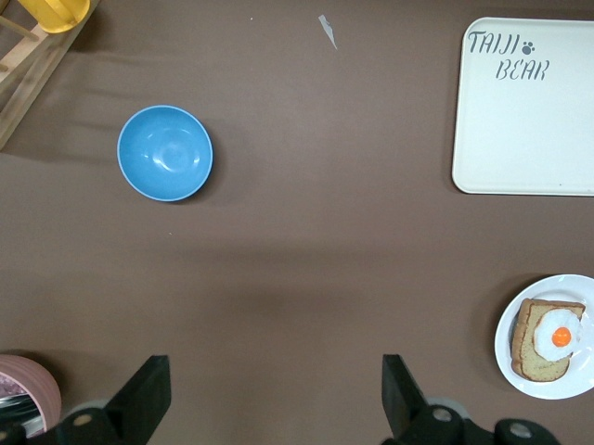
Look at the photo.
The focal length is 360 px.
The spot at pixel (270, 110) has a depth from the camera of 21.8 in.
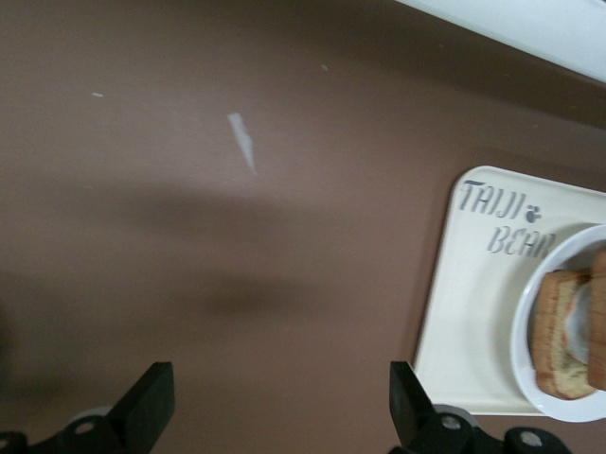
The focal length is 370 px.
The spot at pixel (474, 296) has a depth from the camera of 15.4 in.
